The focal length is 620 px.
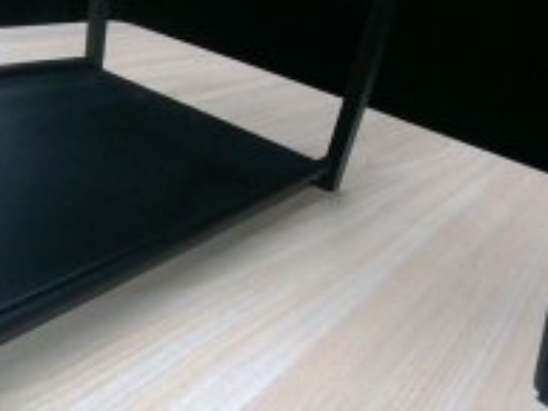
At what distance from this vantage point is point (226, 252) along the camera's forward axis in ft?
0.872

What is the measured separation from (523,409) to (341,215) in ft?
0.437

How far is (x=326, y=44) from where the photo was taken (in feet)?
2.981

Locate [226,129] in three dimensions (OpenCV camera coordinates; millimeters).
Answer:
(-30, -46, 384)

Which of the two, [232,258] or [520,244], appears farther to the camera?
[520,244]

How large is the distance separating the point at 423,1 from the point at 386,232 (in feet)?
1.987

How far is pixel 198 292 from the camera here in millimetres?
235

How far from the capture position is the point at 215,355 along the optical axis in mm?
205

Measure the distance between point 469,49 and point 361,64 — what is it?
553mm

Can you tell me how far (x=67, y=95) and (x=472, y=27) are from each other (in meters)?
0.585

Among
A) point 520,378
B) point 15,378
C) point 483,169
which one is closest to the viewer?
point 15,378

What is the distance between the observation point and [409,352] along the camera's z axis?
23.3 cm

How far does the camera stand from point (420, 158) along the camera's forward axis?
0.433 m

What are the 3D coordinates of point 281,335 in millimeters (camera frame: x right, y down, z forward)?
(2, 47, 224)

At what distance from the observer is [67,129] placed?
331 millimetres

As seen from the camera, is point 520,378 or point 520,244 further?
point 520,244

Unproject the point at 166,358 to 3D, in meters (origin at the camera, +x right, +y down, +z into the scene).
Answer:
(-0.035, 0.050, 0.198)

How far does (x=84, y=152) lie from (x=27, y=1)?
128.2cm

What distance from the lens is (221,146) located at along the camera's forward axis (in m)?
0.357

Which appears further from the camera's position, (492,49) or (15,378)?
(492,49)

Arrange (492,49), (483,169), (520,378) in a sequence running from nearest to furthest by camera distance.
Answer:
(520,378) → (483,169) → (492,49)

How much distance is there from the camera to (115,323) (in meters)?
0.207
